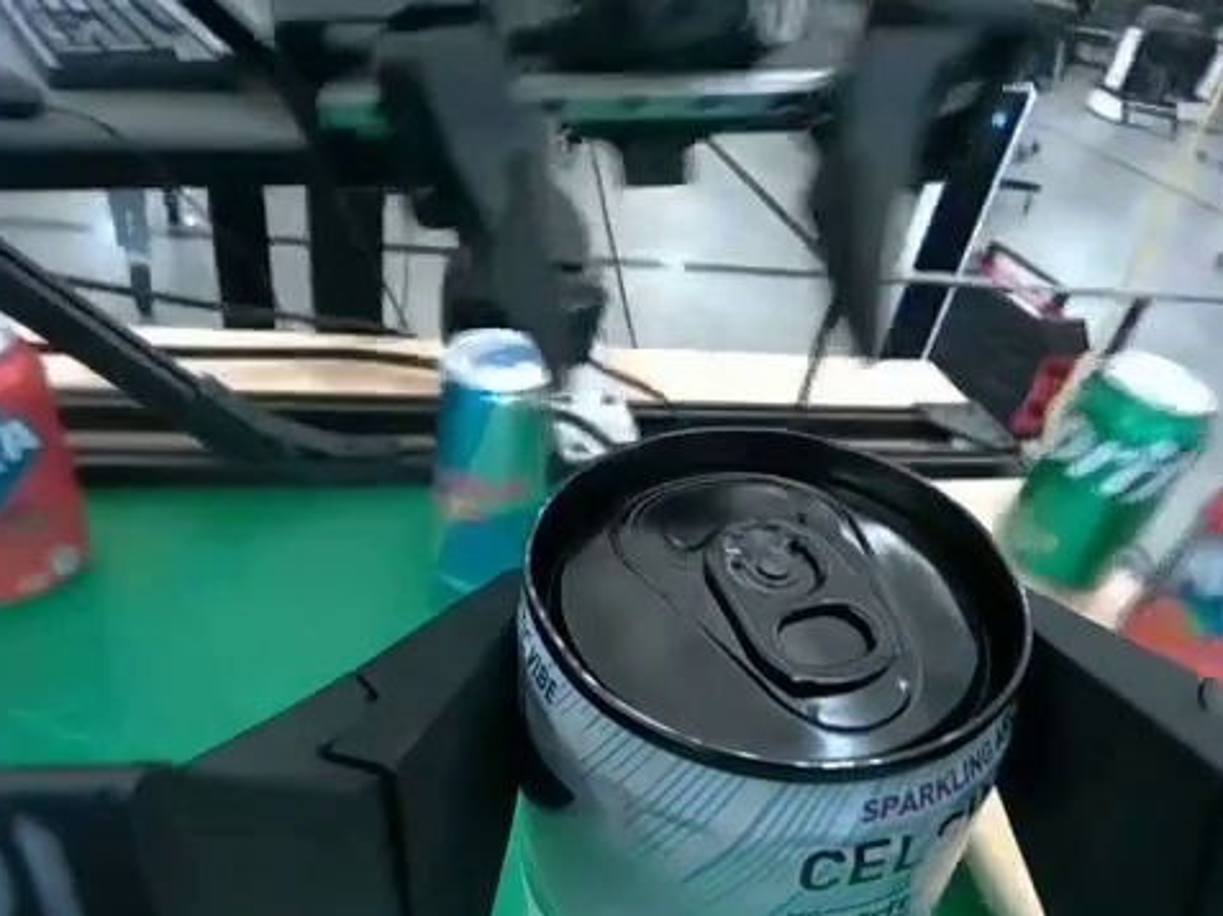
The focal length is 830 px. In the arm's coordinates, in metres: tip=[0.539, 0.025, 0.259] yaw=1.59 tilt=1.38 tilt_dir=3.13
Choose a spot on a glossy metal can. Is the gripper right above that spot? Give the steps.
Glossy metal can: pixel (773, 673)
Spot straight below the gripper: (753, 608)
Offset right in the picture: about -0.002 m
Offset up in the picture: about -0.025 m
Picture right, in the arm's axes = (cos(yaw), sin(yaw)) = (cos(1.59), sin(1.59)) = (-0.019, 1.000)
Picture up, in the arm's axes = (-sin(yaw), cos(yaw)) = (-1.000, -0.019)
Move = offset right * picture right + offset up * picture up = -0.002 * (-0.019, 1.000) + (-0.025) * (-1.000, -0.019) = (0.025, -0.002) m
Goal = tip + move = (0.539, 0.025) + (0.025, -0.002) = (0.564, 0.023) m
Distance to move = sqrt(0.025^2 + (-0.002)^2) = 0.025 m
Lined up (within 0.02 m)? 0.025 >= 0.02, so no
